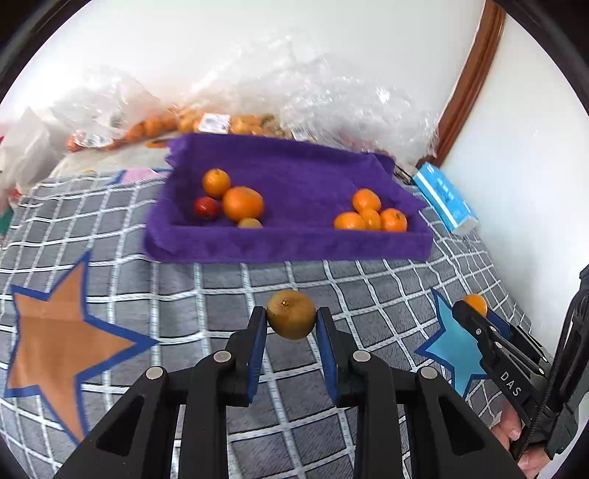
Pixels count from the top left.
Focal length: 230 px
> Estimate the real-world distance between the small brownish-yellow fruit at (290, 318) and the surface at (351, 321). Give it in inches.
4.3 in
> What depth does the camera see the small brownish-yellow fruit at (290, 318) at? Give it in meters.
0.106 m
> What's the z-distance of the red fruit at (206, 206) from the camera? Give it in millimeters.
209 mm
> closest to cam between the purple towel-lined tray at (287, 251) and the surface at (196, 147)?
The purple towel-lined tray at (287, 251)
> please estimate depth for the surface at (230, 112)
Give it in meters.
0.336 m
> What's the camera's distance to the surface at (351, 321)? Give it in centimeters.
19.6 cm
